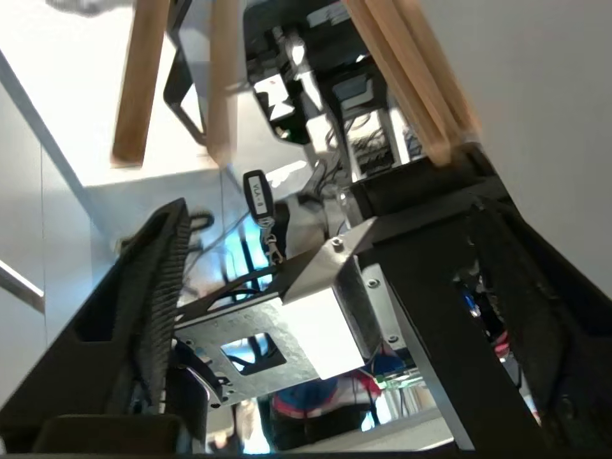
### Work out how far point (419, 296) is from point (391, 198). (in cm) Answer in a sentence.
The actual distance between point (419, 296) and point (391, 198) is close to 14.6 cm.

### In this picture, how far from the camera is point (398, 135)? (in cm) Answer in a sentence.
The camera sees point (398, 135) at a depth of 75.1 cm.

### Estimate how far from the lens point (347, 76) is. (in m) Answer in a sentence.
The z-distance from the camera to point (347, 76) is 0.675 m.

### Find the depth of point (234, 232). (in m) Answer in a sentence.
Along the camera's viewing axis, point (234, 232) is 1.469 m out.

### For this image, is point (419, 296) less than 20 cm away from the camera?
No

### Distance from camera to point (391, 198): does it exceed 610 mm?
No

